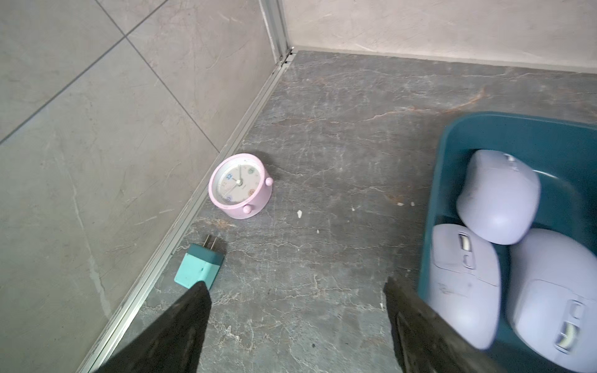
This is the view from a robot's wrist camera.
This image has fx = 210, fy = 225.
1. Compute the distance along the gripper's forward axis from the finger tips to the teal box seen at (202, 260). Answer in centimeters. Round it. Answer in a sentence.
Counting only the direction the gripper points, the teal box seen at (202, 260) is ahead of the jaw tips by 12 cm.
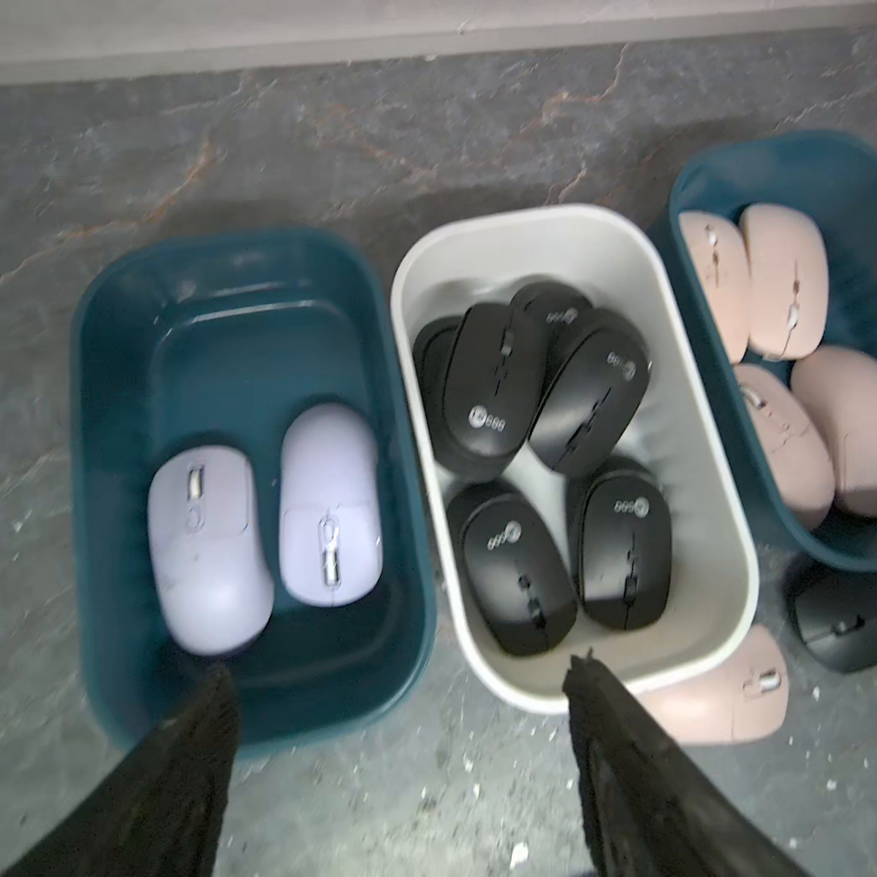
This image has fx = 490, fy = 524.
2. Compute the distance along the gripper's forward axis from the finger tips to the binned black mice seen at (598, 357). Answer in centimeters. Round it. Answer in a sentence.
Counting only the direction the gripper points, the binned black mice seen at (598, 357) is ahead of the jaw tips by 20 cm.
